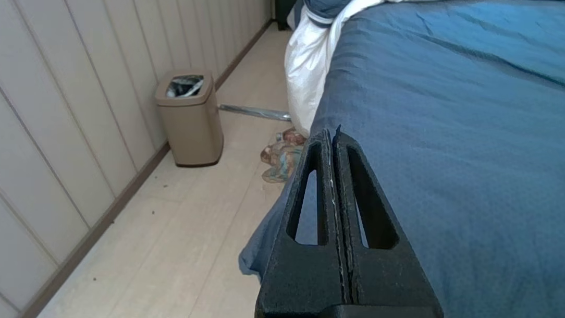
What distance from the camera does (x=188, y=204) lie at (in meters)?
0.958

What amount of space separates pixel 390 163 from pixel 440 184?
0.187ft

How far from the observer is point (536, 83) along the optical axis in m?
0.498

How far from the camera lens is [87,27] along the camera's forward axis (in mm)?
795

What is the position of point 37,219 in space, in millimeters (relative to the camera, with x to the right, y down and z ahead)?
(-520, 129, 742)

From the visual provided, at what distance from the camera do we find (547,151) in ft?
1.259

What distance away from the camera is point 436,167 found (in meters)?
0.367

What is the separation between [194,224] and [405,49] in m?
0.662

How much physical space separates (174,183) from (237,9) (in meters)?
0.932

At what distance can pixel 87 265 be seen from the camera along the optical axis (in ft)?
2.721

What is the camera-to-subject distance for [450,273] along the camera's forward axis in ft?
1.081

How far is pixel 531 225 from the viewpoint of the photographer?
32.4 cm

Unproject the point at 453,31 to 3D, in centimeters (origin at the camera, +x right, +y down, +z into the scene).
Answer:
(33.4, -25.1, 64.8)

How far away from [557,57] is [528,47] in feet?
0.165

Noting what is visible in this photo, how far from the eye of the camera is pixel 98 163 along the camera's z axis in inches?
34.40

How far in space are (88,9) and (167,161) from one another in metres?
0.472

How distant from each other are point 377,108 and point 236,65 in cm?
125.4

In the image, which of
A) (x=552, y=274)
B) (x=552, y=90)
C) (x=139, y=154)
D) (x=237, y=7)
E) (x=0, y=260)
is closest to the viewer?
(x=552, y=274)

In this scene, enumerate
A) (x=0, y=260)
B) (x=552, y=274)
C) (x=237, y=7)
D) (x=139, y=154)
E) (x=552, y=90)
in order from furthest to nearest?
(x=237, y=7) > (x=139, y=154) > (x=0, y=260) > (x=552, y=90) > (x=552, y=274)

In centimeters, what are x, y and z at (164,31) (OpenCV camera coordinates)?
(-36.8, -39.4, 106.1)

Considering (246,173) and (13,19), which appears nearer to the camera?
(13,19)

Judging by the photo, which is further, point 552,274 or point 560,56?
point 560,56

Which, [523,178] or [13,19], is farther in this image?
[13,19]
